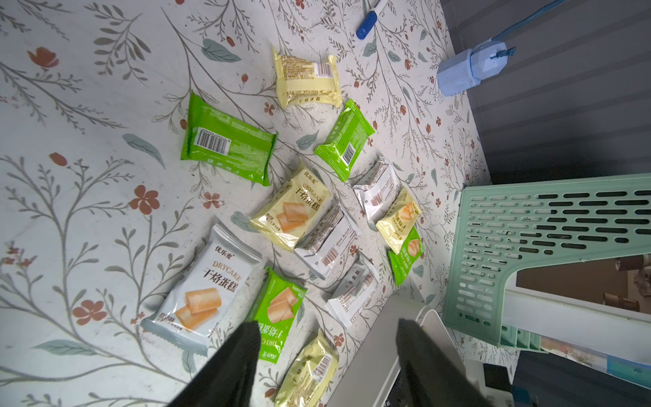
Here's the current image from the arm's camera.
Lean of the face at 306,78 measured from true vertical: 76°
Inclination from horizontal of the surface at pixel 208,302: 2°
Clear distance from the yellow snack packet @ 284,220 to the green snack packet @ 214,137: 10 millimeters
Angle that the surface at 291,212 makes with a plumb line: 79°
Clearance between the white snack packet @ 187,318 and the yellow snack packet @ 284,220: 16 millimeters
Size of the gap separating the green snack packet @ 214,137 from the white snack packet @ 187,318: 40 millimeters
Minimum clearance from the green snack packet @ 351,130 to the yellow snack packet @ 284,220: 33 millimeters
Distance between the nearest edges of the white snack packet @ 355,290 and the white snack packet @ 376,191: 43 millimeters
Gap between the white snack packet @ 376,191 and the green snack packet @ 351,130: 14 millimeters
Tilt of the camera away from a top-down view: 36°
